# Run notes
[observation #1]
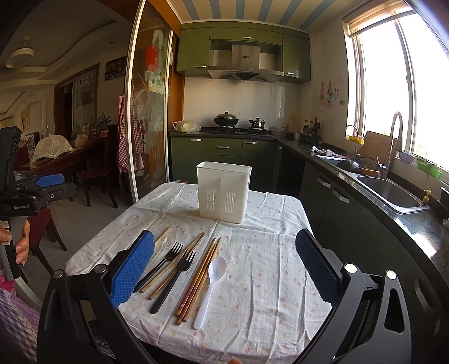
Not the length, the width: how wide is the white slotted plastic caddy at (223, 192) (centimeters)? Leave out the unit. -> 14
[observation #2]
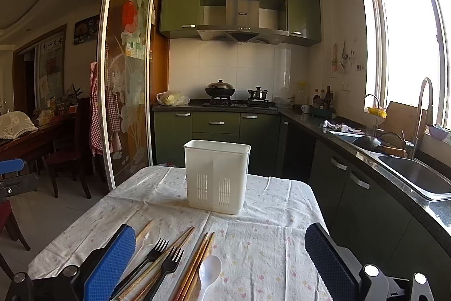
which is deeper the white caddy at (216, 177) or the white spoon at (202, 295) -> white caddy
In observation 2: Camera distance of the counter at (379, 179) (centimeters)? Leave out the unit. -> 53
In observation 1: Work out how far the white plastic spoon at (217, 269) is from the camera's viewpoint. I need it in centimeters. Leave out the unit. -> 33
